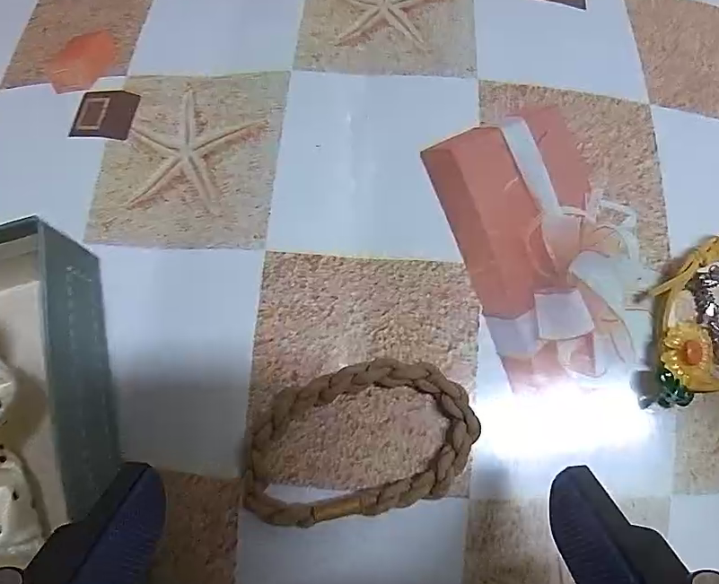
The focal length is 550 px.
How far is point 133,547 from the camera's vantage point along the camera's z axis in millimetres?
91

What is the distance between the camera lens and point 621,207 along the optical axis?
0.532 feet

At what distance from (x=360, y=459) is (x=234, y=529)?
0.041 meters

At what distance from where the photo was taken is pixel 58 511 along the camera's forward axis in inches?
5.40

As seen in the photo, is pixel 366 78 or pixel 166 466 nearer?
pixel 166 466

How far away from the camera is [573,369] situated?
15.0 centimetres

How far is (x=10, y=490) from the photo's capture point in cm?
12.0

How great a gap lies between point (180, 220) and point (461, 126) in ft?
0.308

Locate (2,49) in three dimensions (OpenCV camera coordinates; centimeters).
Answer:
(-15.6, -10.9, 19.0)

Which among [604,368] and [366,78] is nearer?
[604,368]

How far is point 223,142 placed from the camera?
17.3cm

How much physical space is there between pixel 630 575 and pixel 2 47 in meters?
0.279

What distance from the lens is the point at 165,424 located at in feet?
0.492

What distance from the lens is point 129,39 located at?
18.6 centimetres

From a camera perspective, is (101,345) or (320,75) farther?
(320,75)

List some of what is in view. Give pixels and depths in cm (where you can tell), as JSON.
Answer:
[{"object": "sunflower charm", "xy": [691, 354], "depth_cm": 14.0}, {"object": "braided tan bracelet", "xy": [362, 441]}, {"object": "grey-rimmed tray", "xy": [75, 335], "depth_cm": 13.6}, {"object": "checkered table", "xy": [402, 128], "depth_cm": 17.2}]

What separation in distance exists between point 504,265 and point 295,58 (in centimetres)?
10.0

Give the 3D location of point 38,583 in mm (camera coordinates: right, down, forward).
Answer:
(-49, 44, 66)
